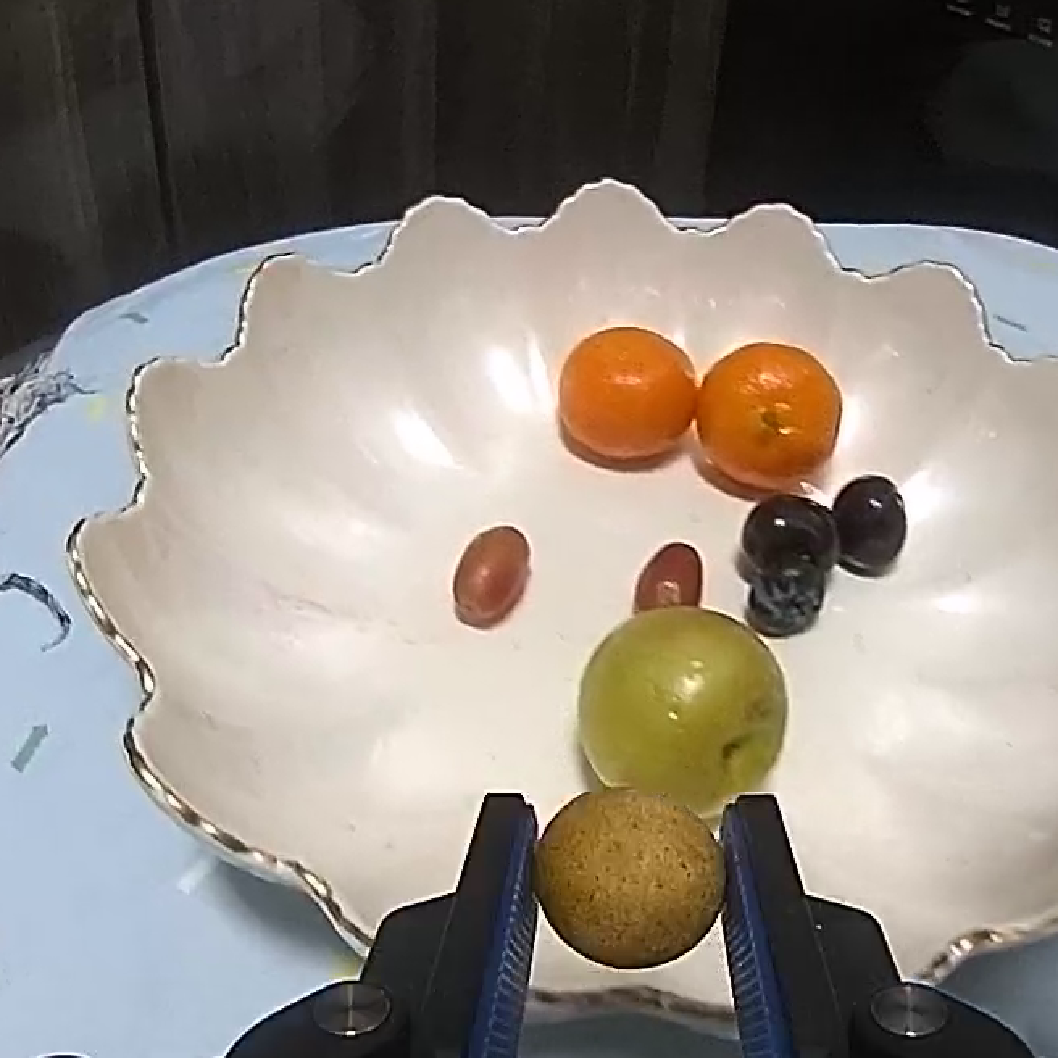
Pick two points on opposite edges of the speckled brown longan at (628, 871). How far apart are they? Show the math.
Real size ≈ 2.1 cm
Opposite edges: (628, 789), (628, 970)
Apparent size = 970 − 789 = 181 px
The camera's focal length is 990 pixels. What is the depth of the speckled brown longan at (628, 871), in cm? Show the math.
Depth = focal length × real size / apparent size = 990 × 2.1 / 181 = 11.5 cm
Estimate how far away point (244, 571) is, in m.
0.250
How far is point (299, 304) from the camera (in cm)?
28.4
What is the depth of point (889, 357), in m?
0.325
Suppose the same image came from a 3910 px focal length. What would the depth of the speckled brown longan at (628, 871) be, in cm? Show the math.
Depth = focal length × real size / apparent size = 3910 × 2.1 / 181 = 45.4 cm
